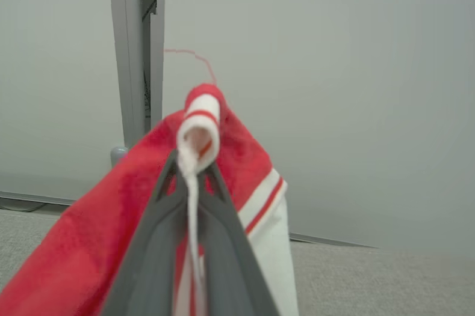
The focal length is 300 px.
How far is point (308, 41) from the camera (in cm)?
35.7
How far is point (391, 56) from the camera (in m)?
0.357
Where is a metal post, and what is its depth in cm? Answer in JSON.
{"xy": [135, 48], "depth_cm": 39.4}
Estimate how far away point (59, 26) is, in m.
0.376
